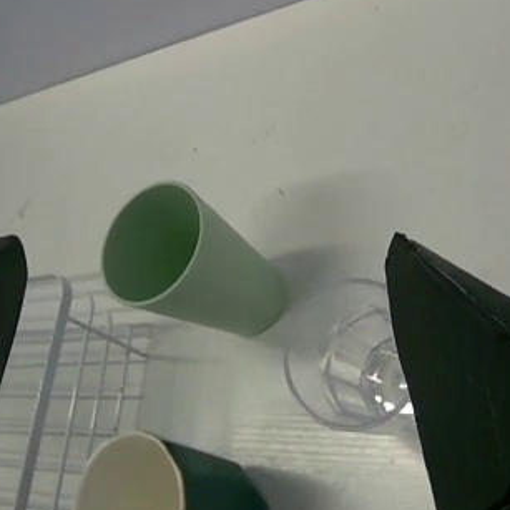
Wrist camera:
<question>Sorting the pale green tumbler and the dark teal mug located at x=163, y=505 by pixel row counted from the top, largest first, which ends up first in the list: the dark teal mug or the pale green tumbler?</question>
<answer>The dark teal mug</answer>
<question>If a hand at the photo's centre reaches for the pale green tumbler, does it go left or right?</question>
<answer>Left</answer>
